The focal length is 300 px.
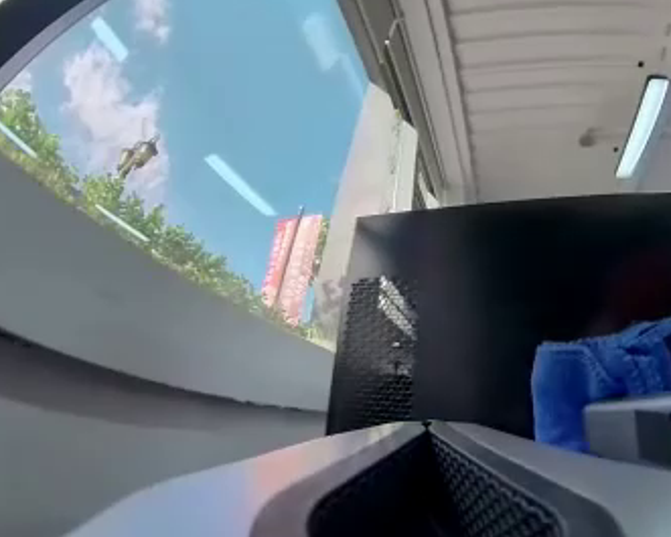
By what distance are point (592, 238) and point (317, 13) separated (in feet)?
4.987

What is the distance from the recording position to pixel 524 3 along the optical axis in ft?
5.052

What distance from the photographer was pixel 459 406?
0.613 feet

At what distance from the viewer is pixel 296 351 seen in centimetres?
40.5

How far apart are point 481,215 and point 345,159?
132.8cm

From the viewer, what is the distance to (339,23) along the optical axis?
4.479ft

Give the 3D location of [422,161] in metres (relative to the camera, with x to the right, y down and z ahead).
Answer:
(0.670, -0.878, 2.331)

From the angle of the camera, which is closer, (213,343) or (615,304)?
(615,304)

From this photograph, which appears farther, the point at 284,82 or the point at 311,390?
the point at 284,82

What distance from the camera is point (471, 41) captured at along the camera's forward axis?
1.957 metres

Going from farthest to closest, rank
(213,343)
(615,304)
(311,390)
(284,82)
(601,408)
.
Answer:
(284,82), (311,390), (213,343), (615,304), (601,408)

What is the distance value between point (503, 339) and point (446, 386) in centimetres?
5.3

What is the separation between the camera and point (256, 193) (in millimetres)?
970

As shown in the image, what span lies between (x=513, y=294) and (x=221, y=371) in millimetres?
276

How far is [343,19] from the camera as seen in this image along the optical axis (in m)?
1.377

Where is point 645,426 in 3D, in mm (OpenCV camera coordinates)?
(111, 62, 69)

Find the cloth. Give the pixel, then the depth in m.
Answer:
(609, 386), 0.104 m

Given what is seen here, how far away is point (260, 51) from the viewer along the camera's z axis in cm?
92.5
